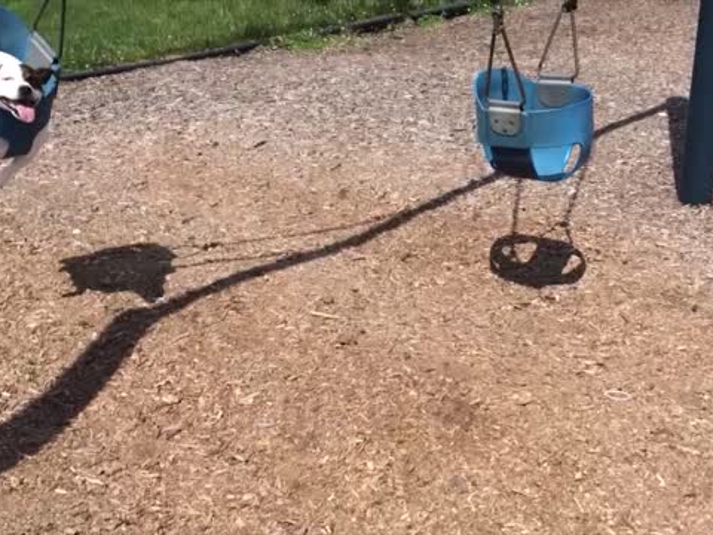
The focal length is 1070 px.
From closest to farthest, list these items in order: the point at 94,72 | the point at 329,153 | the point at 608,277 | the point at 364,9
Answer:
1. the point at 608,277
2. the point at 329,153
3. the point at 94,72
4. the point at 364,9

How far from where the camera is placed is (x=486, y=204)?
4208 millimetres

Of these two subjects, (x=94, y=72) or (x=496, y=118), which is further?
(x=94, y=72)

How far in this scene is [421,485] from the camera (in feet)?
8.98

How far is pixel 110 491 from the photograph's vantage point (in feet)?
9.12

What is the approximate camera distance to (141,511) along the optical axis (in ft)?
8.88

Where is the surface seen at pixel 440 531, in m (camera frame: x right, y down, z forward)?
(0.20, 0.64, 2.59)

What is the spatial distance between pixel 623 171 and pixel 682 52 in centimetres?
189

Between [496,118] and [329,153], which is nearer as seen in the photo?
[496,118]

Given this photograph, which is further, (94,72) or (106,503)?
(94,72)

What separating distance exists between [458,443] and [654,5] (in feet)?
16.4

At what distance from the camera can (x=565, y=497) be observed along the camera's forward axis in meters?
2.68

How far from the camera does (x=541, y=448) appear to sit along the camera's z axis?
2.84 metres

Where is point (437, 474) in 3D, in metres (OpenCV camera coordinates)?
(0.21, 0.54, 2.76)

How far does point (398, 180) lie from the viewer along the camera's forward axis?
4.47 metres

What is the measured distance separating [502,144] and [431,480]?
1.03 metres

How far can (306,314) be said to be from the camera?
11.4 ft

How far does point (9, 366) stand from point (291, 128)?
2.13 metres

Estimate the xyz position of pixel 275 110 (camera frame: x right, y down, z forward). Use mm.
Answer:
(-400, -776, 5280)

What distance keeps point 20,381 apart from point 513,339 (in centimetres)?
152

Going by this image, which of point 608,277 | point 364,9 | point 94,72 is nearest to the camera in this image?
point 608,277

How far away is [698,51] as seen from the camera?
3.99 meters

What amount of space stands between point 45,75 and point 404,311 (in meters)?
1.33
